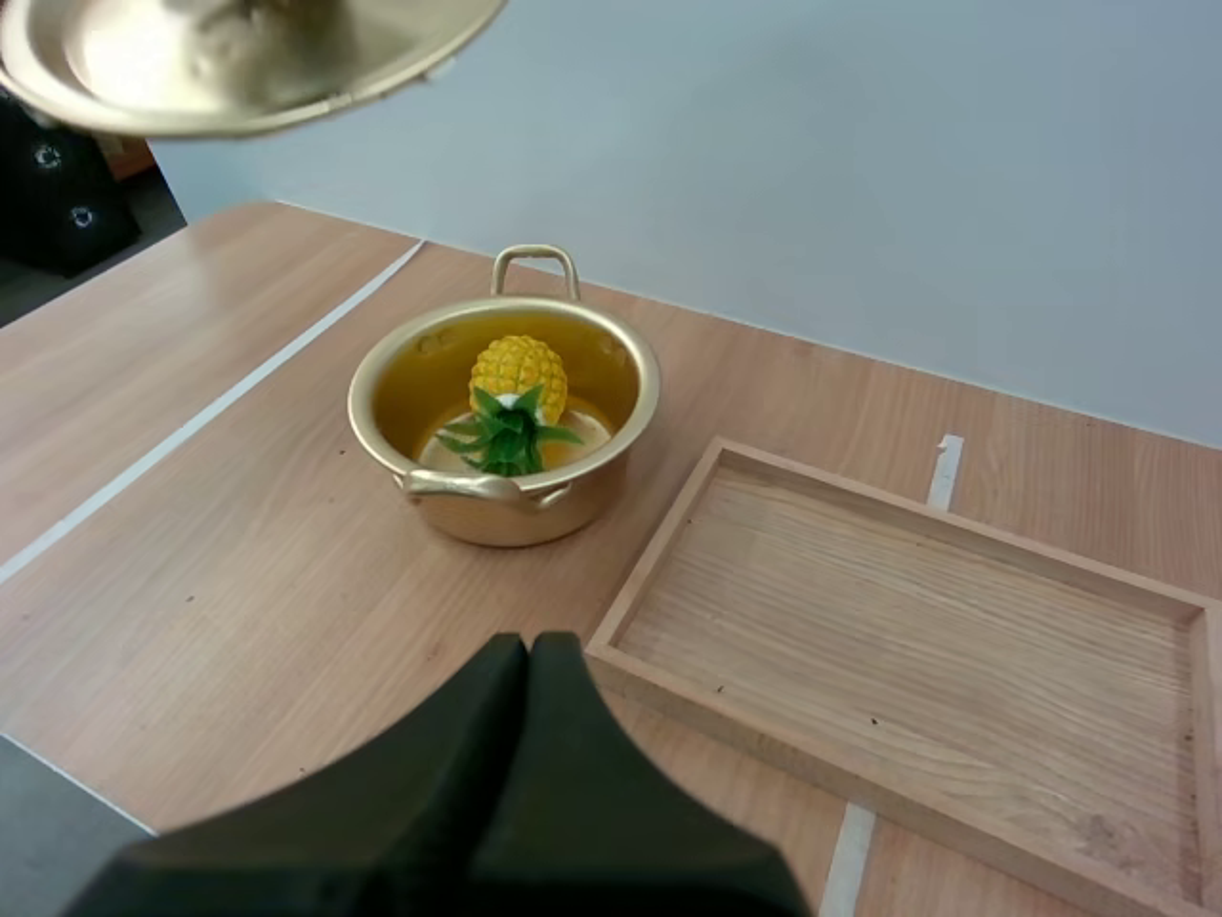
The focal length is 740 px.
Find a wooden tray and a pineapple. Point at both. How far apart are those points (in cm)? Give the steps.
Wooden tray: at (917, 669), depth ≈ 34.4 cm
Pineapple: at (516, 377), depth ≈ 42.5 cm
Offset across the image ≈ 24.6 cm
Depth offset = 42.5 - 34.4 = 8.1 cm
Distance = √(offset across the image² + depth offset²) = √(24.6² + 8.1²) = 25.9 cm
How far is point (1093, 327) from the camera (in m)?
0.441
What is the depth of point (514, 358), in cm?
43.2
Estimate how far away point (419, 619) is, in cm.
37.6
